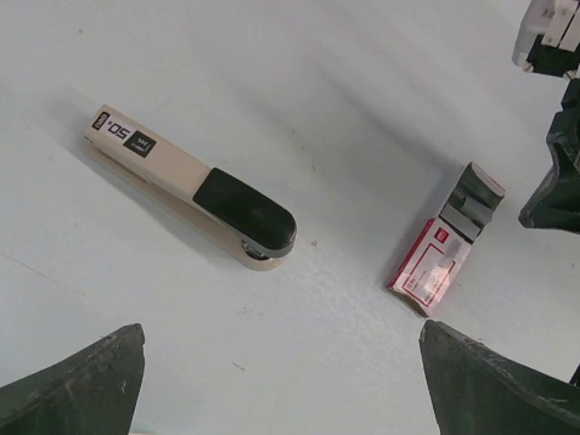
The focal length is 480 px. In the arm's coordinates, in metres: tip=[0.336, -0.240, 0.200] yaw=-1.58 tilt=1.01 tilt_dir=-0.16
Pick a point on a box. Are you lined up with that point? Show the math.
Box: pixel (428, 270)
Going straight down, the gripper lands at: (228, 335)
Gap right in the image: about 0.151 m
Gap up in the image: about 0.047 m
Image right, in the arm's axes = (cos(yaw), sin(yaw)) = (cos(-1.58), sin(-1.58)) = (-0.009, -1.000)
Image up, in the arm's axes = (-sin(yaw), cos(yaw)) = (1.000, -0.009)
Move = gap right * image right + gap up * image up = 0.151 * (-0.009, -1.000) + 0.047 * (1.000, -0.009) = (0.046, -0.151) m
Target = tip + move = (0.336, -0.240) + (0.046, -0.151) = (0.382, -0.391) m
Length of the move = sqrt(0.046^2 + (-0.151)^2) = 0.158 m
Lined up (within 0.02 m)? 0.158 >= 0.02, so no
